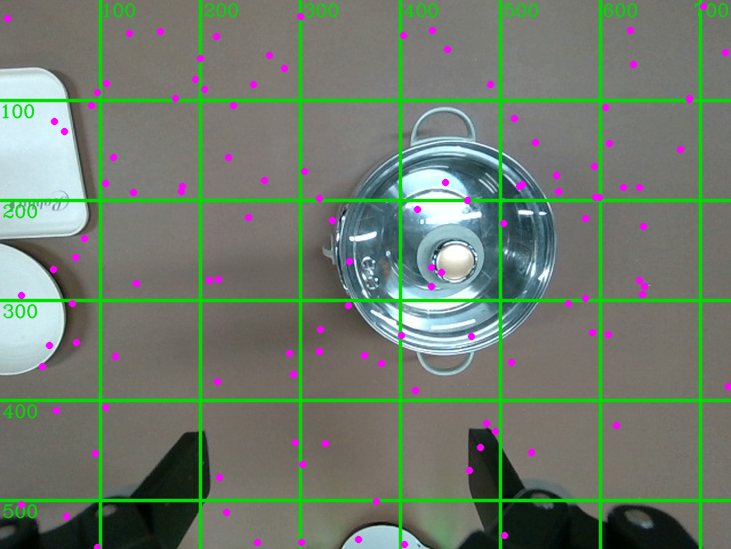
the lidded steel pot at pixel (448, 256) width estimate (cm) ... 24.4
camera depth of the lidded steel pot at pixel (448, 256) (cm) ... 44.7
